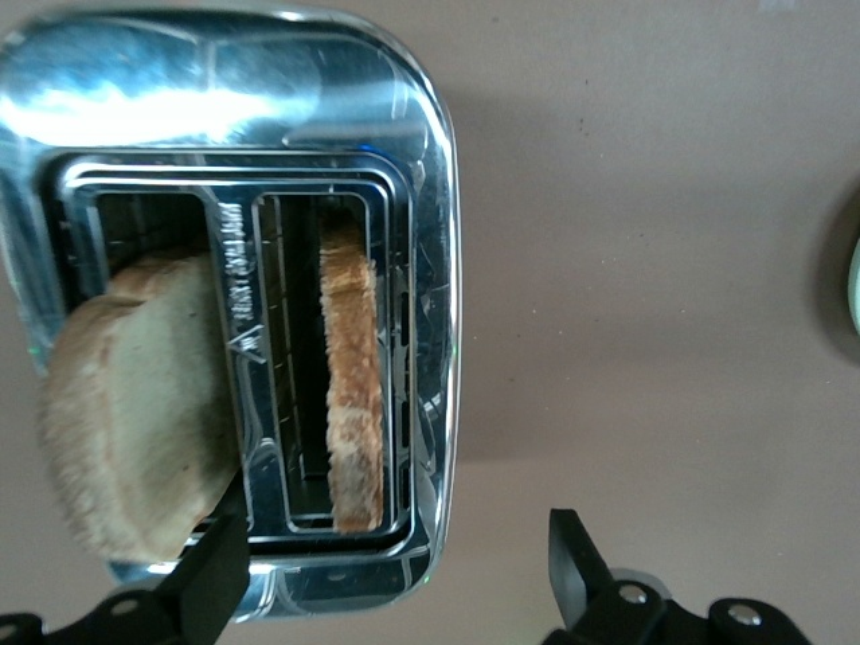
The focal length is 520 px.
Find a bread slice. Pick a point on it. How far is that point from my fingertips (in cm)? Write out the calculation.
Where the fingertips would meet: pixel (401, 525), depth ≈ 16.4 cm
Bread slice: pixel (136, 423), depth ≈ 16.1 cm
Forward = object depth − fingertip depth = 16.1 − 16.4 = -0.3 cm
Right of the fingertips ≈ -8.2 cm
Down from the fingertips ≈ -3.2 cm
Distance = √(forward² + right² + down²) = √((-0.3)² + (-8.2)² + (-3.2)²) = 8.8 cm
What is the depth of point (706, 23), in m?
0.323
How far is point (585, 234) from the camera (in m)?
0.365
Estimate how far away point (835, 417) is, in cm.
43.8
